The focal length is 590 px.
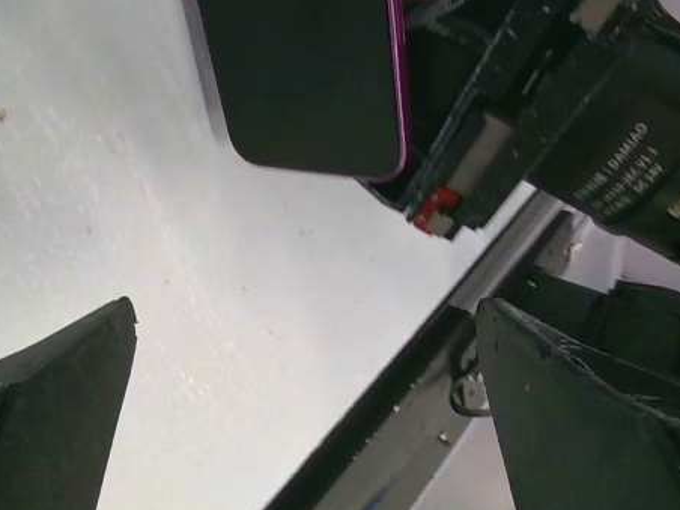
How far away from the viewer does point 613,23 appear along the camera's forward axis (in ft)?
0.455

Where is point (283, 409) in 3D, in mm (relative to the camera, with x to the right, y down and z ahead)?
(-30, 81, 308)

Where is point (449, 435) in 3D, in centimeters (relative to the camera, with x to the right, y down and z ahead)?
(8.7, 14.5, 48.0)

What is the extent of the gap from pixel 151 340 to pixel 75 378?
118 millimetres

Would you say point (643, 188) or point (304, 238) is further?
point (304, 238)

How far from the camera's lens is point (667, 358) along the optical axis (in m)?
0.406

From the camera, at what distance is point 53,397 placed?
0.332ft

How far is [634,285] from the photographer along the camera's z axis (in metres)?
0.446

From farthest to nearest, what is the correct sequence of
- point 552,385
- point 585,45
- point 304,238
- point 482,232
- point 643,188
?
point 482,232, point 304,238, point 643,188, point 585,45, point 552,385

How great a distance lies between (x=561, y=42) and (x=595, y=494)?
113mm

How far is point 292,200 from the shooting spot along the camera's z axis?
0.265 m

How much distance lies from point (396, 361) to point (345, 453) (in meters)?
0.067

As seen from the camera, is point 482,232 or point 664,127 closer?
point 664,127

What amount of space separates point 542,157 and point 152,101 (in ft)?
0.415

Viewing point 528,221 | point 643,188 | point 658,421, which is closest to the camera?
point 658,421

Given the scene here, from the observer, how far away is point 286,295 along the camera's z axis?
11.11 inches

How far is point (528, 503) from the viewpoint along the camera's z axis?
0.116 meters

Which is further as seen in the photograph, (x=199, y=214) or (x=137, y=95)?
(x=199, y=214)

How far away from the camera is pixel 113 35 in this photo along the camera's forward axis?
17.8cm

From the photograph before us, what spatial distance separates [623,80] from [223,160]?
14.0 cm

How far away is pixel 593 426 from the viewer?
3.50 inches

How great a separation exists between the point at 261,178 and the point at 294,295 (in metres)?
0.067

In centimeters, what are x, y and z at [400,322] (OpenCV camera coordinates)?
(3.8, 4.3, 37.8)
